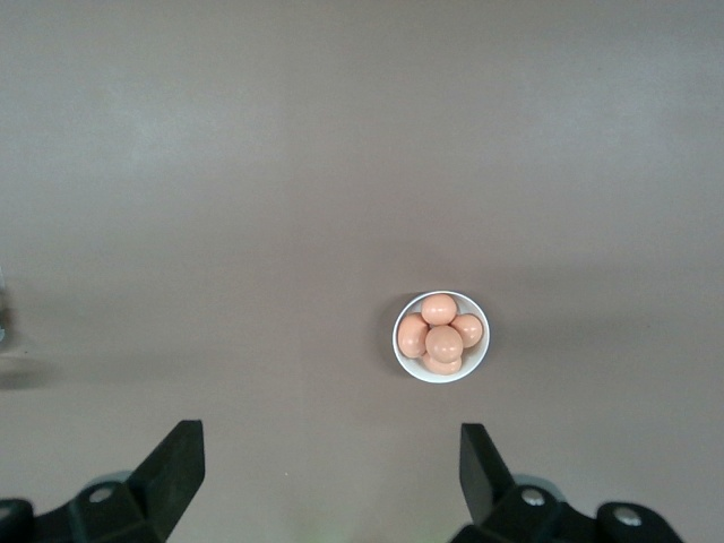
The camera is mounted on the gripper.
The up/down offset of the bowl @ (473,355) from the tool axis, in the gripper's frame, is 8.7 centimeters down.
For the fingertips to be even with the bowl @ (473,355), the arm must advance 37.2 centimeters.
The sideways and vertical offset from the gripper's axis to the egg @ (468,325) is 14.0 centimeters right and 4.5 centimeters down.
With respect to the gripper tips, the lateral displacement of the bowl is 15.0 centimeters right.
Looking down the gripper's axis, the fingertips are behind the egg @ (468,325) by 36.0 centimeters.
